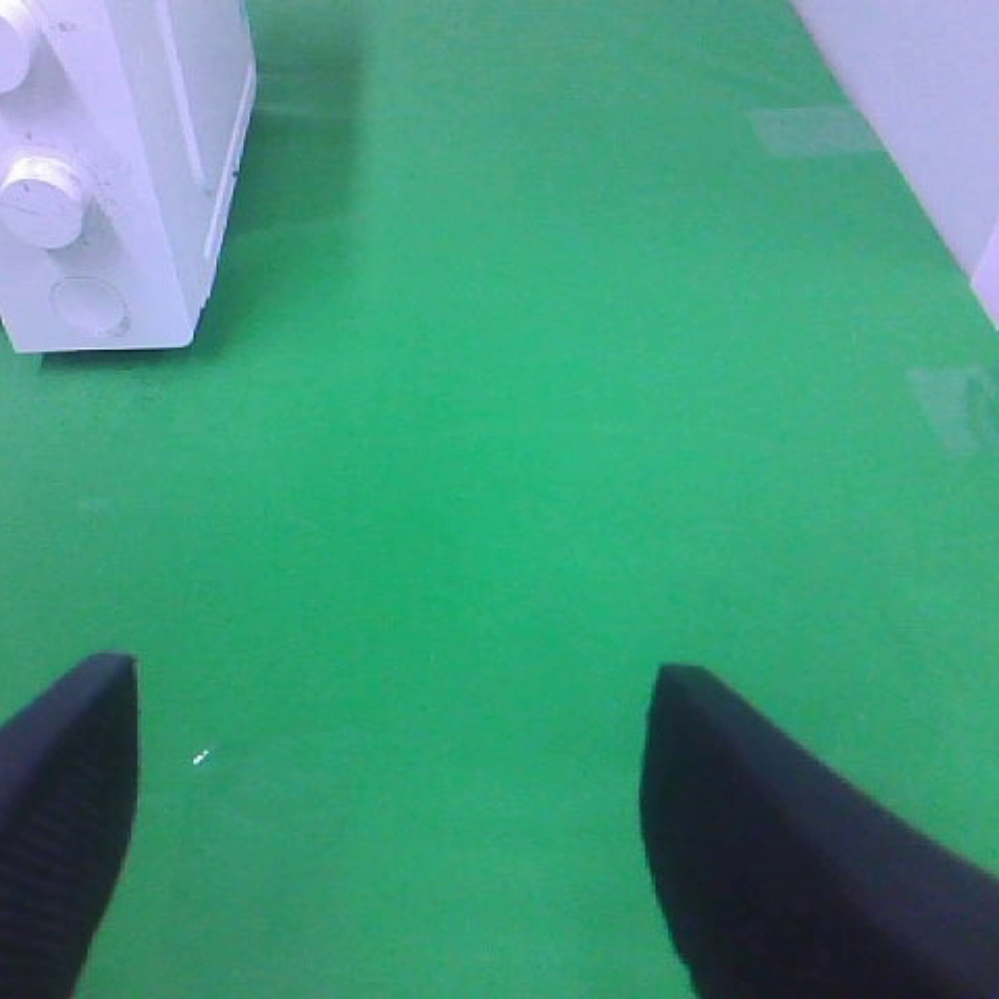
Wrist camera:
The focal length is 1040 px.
* **left or right from the fingertips to the microwave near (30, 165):** Left
* **TCP to the microwave along tool axis:** 36 cm
* **EE-frame vertical error the microwave:** Up 3 cm
